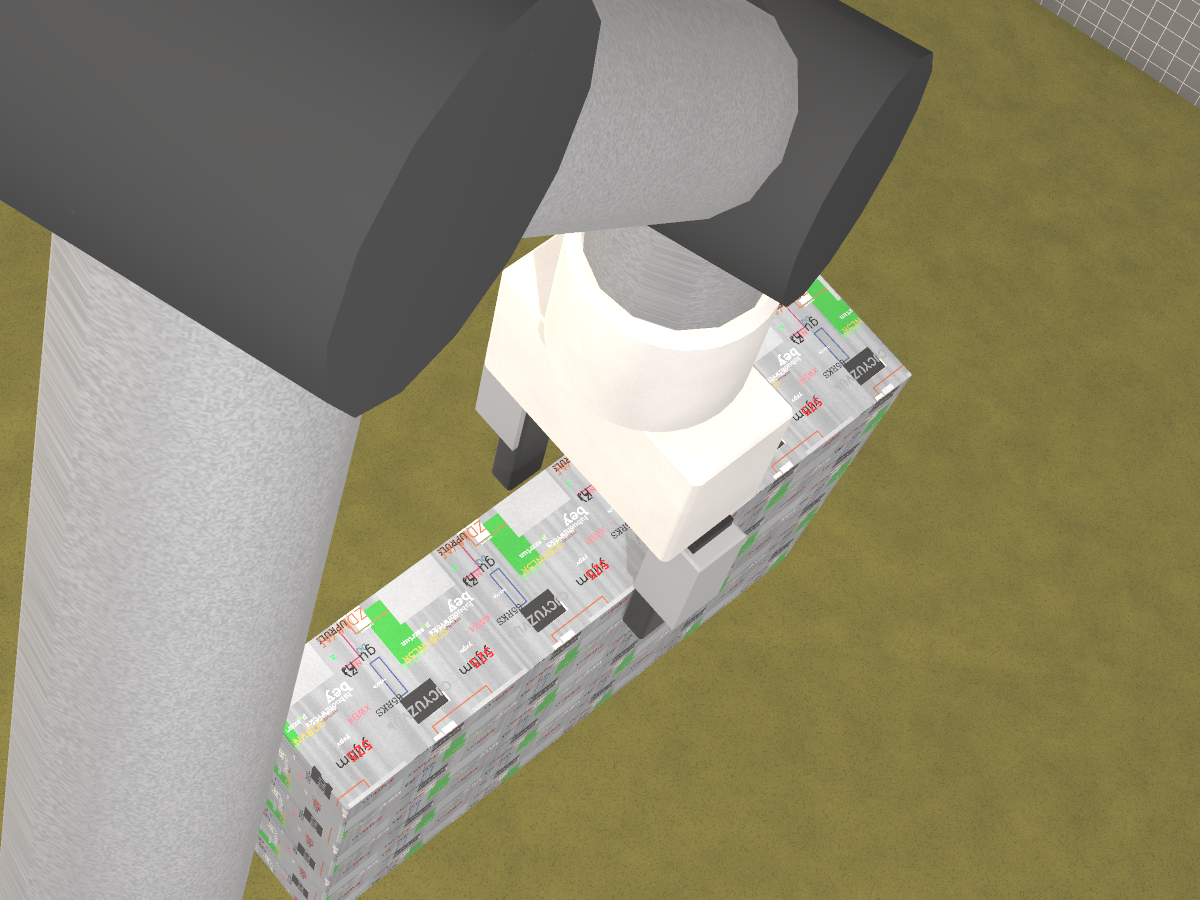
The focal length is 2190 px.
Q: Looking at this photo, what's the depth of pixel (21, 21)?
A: About 30.7 centimetres
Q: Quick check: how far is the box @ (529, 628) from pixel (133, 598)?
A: About 39.4 centimetres
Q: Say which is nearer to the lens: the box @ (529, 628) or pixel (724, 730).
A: The box @ (529, 628)
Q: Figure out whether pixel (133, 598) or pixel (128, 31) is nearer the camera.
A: Pixel (128, 31)
